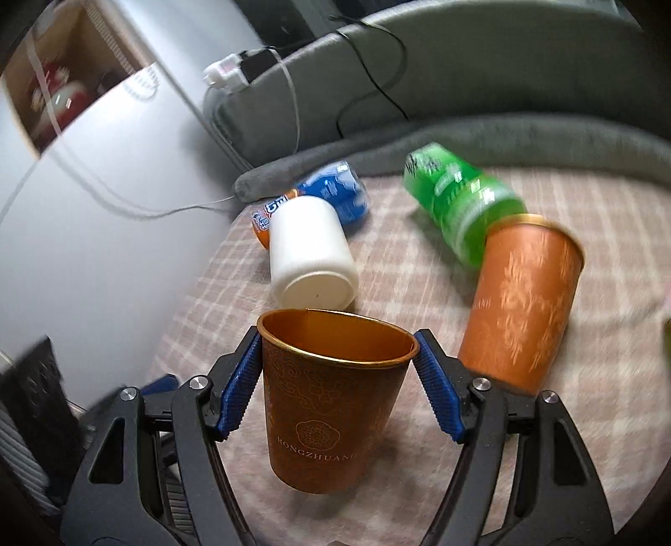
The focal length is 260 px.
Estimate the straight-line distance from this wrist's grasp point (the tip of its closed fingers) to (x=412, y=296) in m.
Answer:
0.090

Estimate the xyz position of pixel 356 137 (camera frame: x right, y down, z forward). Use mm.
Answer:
(26, -175, 321)

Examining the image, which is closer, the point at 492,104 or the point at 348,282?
the point at 348,282

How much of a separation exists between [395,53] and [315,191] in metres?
0.189

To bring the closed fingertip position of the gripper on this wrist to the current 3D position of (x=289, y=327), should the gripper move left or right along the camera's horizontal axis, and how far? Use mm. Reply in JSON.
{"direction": "left", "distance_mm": 24}

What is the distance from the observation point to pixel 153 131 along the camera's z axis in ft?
1.131

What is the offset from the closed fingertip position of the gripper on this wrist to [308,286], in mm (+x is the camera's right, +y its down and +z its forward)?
(-21, -22, 54)

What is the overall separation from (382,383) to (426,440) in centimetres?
8.8

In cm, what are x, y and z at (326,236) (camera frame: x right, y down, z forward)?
(-0.8, -2.3, 20.1)

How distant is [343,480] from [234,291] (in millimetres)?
268

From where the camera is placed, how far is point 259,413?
186 mm

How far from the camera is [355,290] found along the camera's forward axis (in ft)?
0.657

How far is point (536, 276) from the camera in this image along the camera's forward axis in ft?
0.313

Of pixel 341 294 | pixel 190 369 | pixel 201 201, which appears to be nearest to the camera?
pixel 341 294

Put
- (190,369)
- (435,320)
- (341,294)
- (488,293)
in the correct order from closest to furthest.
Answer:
(488,293) < (435,320) < (341,294) < (190,369)

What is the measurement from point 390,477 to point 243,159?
21.12 inches

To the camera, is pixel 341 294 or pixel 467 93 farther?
pixel 467 93

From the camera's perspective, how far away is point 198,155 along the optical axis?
0.436 m

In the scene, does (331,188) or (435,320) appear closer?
(435,320)

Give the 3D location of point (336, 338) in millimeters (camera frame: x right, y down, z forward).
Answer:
(0, 37, 128)

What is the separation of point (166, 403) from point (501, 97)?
36.0 centimetres

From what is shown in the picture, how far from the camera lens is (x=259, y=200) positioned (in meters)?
0.459

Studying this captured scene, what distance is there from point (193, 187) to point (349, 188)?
0.360 meters

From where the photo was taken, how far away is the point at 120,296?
0.324 metres

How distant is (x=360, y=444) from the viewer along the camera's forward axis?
8.6cm

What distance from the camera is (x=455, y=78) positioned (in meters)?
0.208

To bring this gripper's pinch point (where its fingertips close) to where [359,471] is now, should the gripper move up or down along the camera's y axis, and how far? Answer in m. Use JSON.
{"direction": "down", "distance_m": 0.061}
